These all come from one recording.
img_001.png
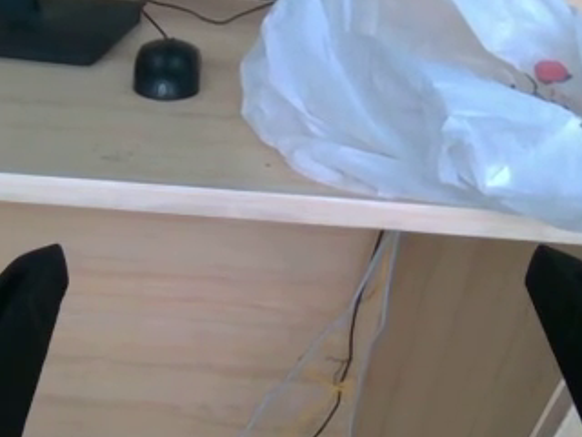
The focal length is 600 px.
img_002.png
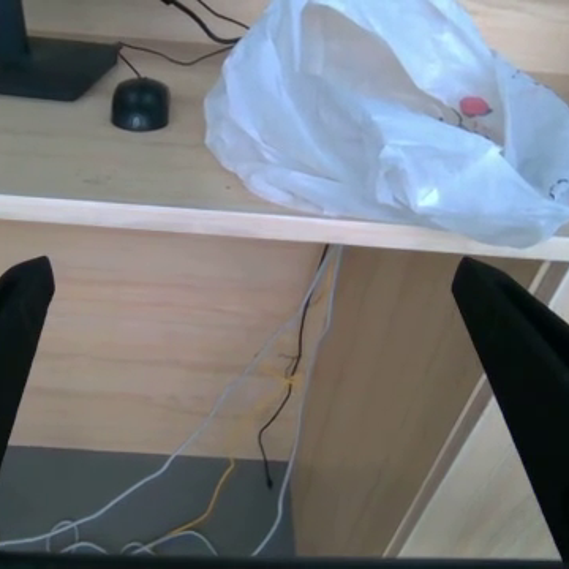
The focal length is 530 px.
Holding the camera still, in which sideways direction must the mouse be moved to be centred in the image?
right

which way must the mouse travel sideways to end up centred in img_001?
right

